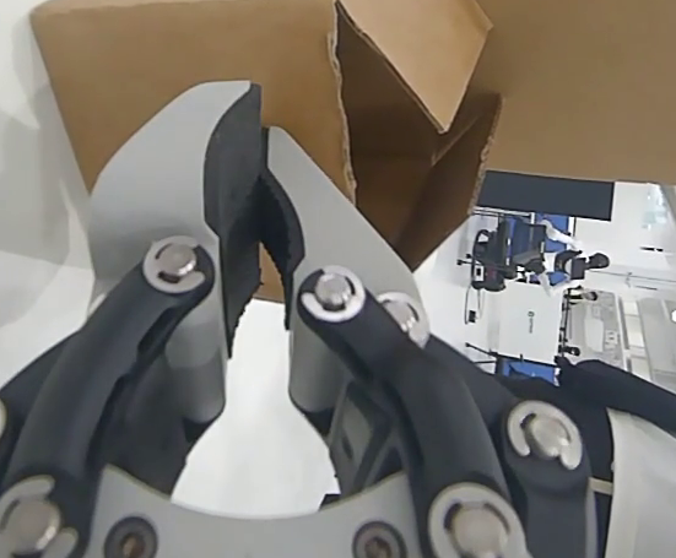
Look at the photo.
how far away is pixel column 618, row 404 from the camera in this shot
Measure in cm. Round it.
81 centimeters
What's the range from the camera to pixel column 333, row 253? Measure in cm. Round it.
10 centimeters
Estimate how far from the lens pixel column 212, row 292 is. Measure in cm. Round it.
8 centimeters
Identify whichever of pixel column 238, row 52 and pixel column 600, row 253 lies farther from the camera.
pixel column 600, row 253
Estimate, in the real 3D scene, the distance from pixel column 212, row 292 to pixel column 238, row 52. Measure in cm. Round it.
7 centimeters
How far are pixel column 268, row 420 and pixel column 552, row 272 from each other? Measure in cm. Round it.
698 centimeters
Is it pixel column 552, row 272 or pixel column 268, row 420 that's farther from the camera?
pixel column 552, row 272
Quick check: how far is pixel column 600, row 253 from pixel column 333, row 253? Measure in cm. Round it.
738 centimeters
